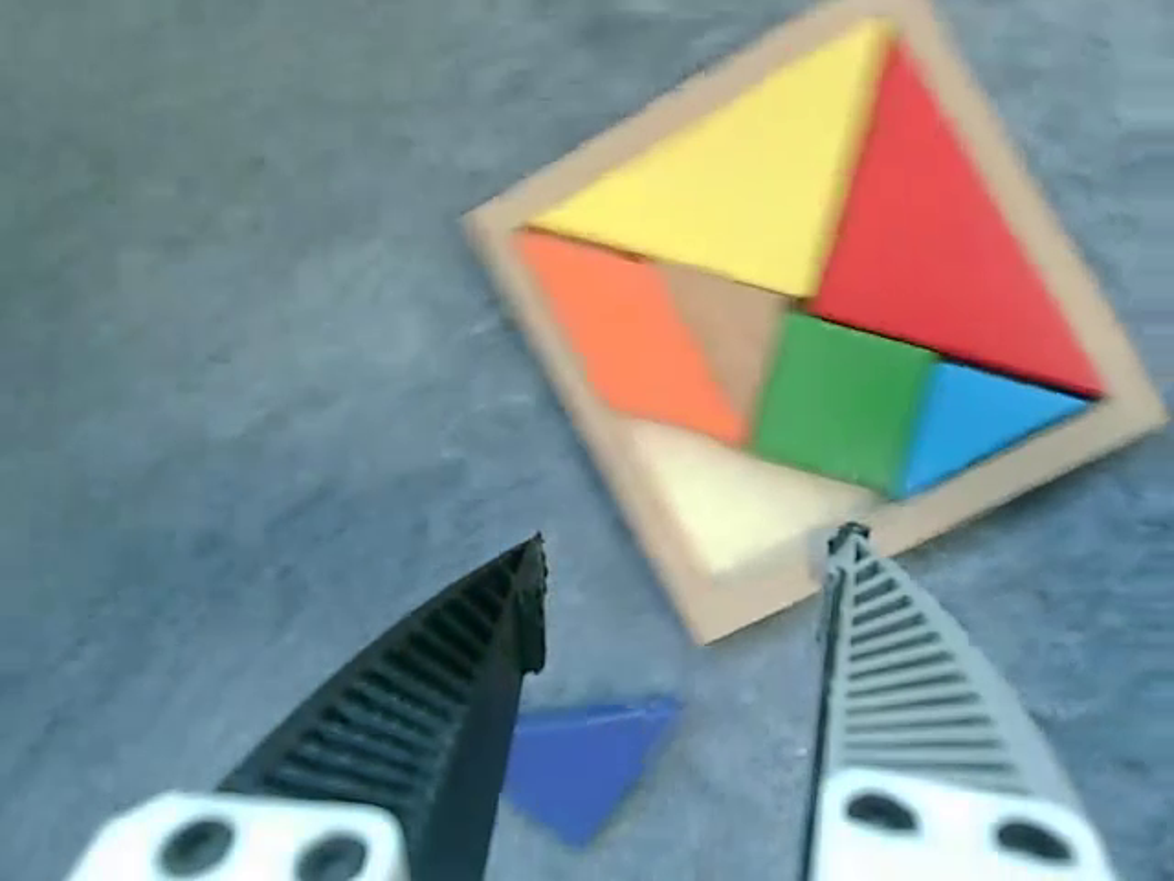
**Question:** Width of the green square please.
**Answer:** 3.6 cm or so.

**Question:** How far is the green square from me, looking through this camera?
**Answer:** 19.7 cm, roughly.

